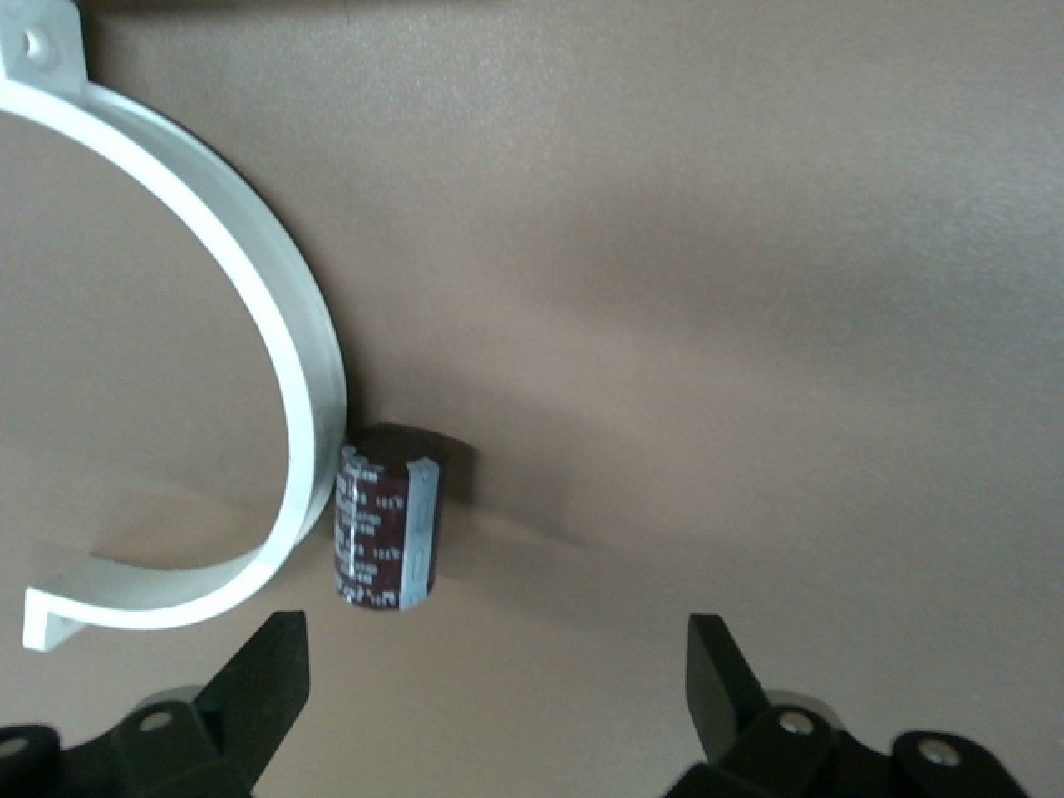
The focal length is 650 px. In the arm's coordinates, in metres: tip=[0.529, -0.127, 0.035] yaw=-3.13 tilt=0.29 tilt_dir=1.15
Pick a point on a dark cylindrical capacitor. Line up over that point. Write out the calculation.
Dark cylindrical capacitor: at (389, 481)
Where the gripper would land: (521, 554)
Error right in the picture ≈ -0.031 m
Error up in the picture ≈ 0.038 m
Picture right, in the arm's axes = (cos(yaw), sin(yaw)) = (cos(-3.13), sin(-3.13)) = (-1.000, -0.012)
Picture up, in the arm's axes = (-sin(yaw), cos(yaw)) = (0.012, -1.000)
Move = error right × picture right + error up × picture up = -0.031 × (-1.000, -0.012) + 0.038 × (0.012, -1.000) = (0.031, -0.038) m
Goal = tip + move = (0.529, -0.127) + (0.031, -0.038) = (0.560, -0.165) m
Distance to move = √(0.031² + (-0.038)²) = 0.049 m
Lined up before the move (within 0.02 m)? 0.049 ≥ 0.02, so no
